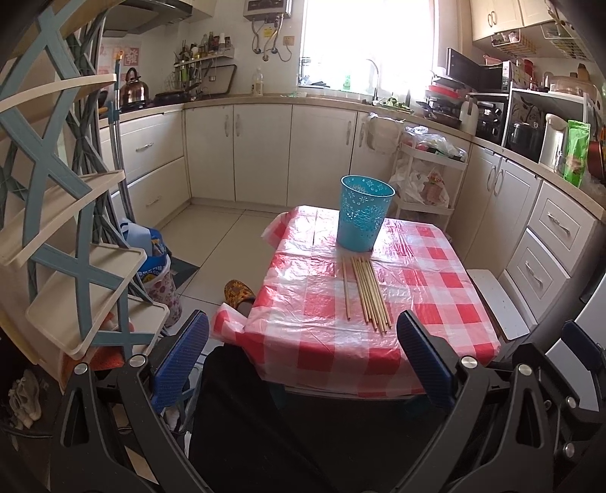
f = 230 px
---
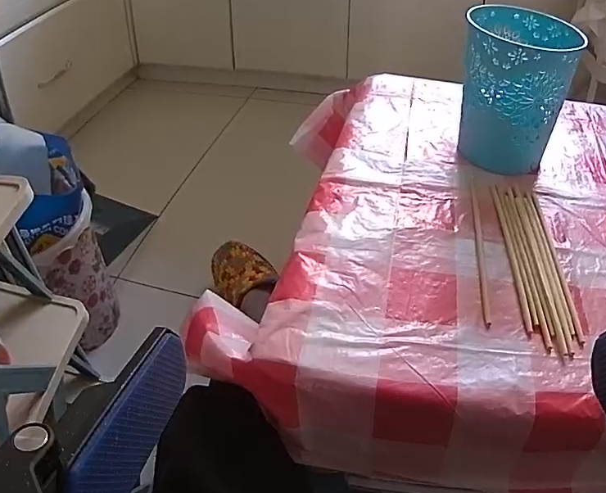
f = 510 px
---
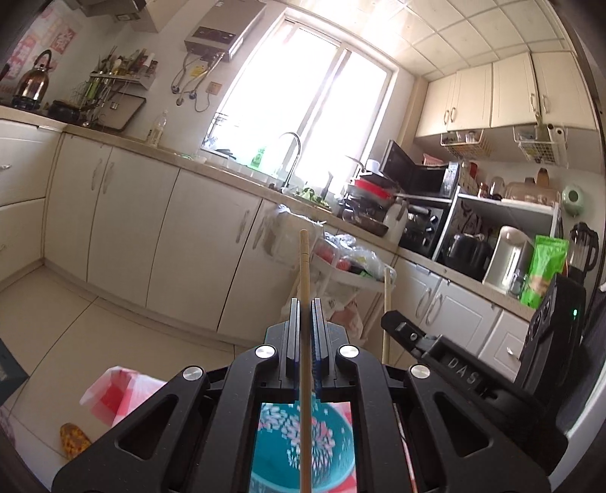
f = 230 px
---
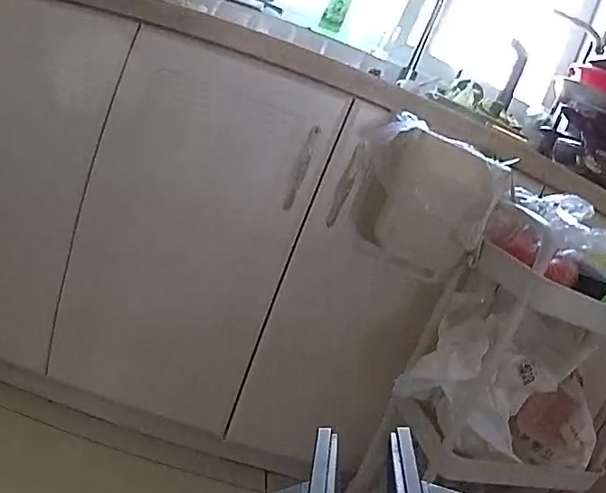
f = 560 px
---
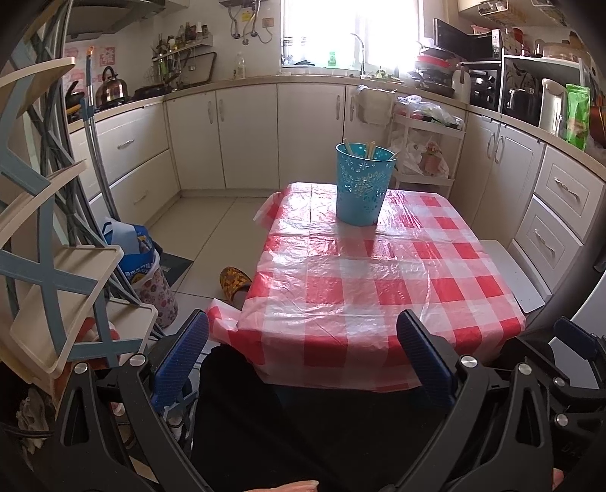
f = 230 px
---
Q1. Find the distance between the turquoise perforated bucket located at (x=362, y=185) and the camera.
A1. About 437 millimetres from the camera.

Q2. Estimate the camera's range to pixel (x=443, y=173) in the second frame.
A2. I'd estimate 518 millimetres.

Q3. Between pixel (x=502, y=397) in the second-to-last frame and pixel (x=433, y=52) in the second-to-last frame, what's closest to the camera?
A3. It's pixel (x=502, y=397) in the second-to-last frame.

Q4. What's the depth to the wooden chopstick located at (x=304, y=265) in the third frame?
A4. About 144 millimetres.

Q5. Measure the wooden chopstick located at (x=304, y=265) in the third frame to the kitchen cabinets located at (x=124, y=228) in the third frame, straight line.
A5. Best guess: 1005 millimetres.

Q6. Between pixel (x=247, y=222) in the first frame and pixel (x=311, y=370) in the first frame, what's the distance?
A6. That's roughly 1241 millimetres.

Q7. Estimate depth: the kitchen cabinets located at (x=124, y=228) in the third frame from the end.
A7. I'd say 793 millimetres.

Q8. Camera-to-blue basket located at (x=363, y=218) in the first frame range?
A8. I'd estimate 506 millimetres.

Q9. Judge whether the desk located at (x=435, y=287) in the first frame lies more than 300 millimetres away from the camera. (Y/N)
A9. Y

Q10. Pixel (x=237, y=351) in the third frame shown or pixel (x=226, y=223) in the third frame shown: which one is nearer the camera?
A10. That would be pixel (x=226, y=223) in the third frame shown.

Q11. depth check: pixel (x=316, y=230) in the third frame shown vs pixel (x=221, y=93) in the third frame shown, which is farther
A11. Pixel (x=221, y=93) in the third frame shown is the more distant one.

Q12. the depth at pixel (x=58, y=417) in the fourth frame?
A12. Close to 990 millimetres.

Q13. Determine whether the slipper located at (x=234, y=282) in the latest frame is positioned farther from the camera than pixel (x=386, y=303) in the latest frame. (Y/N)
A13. Y

